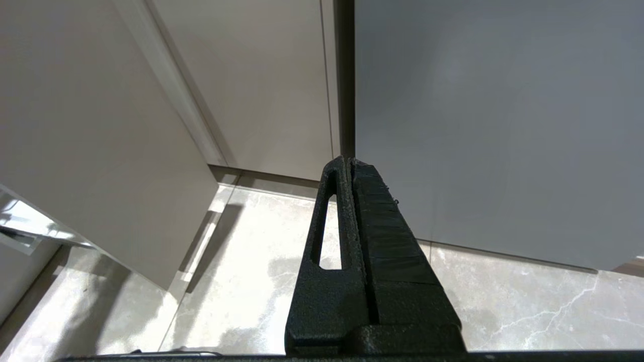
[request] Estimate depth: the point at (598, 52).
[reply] 36.1 centimetres from the camera.
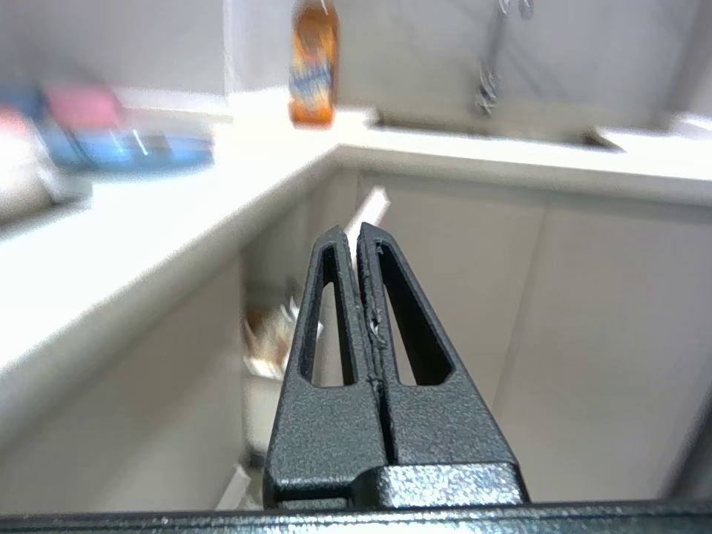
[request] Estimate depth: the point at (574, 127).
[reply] 129.6 centimetres from the camera.
